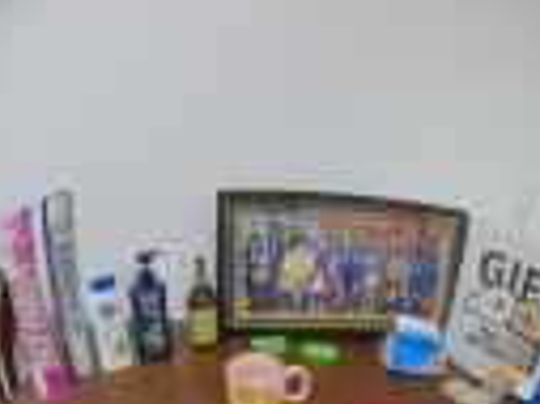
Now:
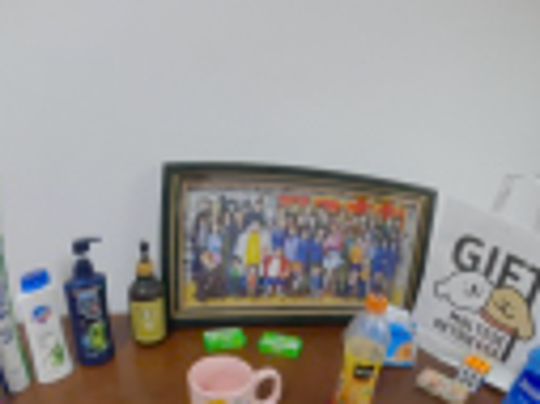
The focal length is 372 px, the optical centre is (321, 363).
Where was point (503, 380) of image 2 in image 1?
[527, 391]
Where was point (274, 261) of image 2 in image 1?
[317, 278]
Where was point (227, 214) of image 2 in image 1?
[274, 236]
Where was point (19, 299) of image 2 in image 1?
[88, 298]
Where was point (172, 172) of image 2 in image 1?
[224, 198]
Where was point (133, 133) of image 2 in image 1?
[191, 163]
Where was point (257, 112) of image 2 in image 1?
[299, 145]
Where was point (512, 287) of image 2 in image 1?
[534, 299]
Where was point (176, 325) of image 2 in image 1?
[229, 332]
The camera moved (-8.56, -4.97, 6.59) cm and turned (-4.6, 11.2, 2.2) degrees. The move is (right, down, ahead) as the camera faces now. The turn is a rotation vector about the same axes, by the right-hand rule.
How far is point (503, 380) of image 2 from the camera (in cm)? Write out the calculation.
In image 1: (527, 391)
Lens distortion: too large to triangulate
Depth by eye: about 73.6 cm
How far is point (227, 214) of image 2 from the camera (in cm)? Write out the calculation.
In image 1: (274, 236)
Lens distortion: too large to triangulate
Depth by eye: about 70.4 cm
